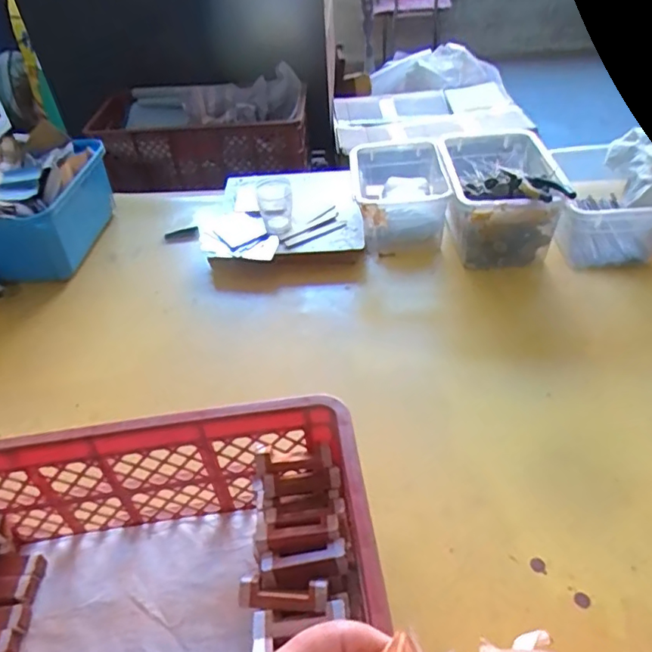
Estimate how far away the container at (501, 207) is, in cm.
98.3
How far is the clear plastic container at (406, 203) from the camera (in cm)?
104.0
